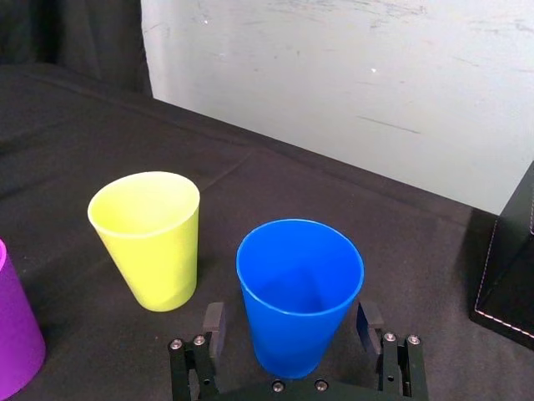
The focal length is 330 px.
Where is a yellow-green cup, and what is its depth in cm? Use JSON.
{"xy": [148, 238], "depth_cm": 17.4}
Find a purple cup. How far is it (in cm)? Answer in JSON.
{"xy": [12, 342], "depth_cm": 16.9}
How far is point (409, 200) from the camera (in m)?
0.35
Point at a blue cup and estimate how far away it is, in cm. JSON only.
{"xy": [301, 288], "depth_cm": 21.2}
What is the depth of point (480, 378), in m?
0.20
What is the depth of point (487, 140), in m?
0.53
